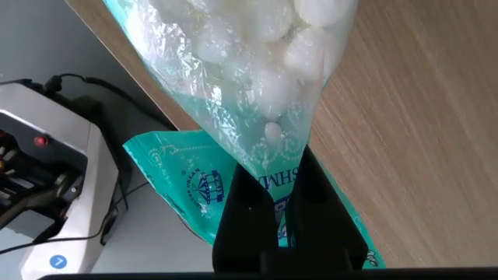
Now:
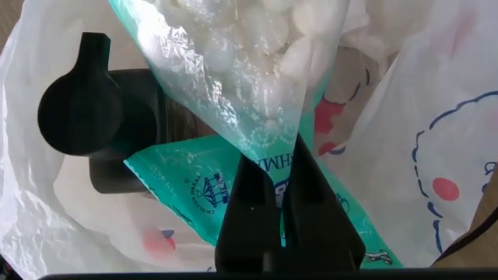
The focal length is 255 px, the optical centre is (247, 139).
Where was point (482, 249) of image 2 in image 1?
out of view
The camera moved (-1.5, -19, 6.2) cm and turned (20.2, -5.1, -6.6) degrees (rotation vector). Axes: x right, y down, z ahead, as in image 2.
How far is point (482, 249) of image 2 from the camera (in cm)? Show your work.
In image 1: out of view, so can't triangulate
Depth by eye ~ 23.8 cm
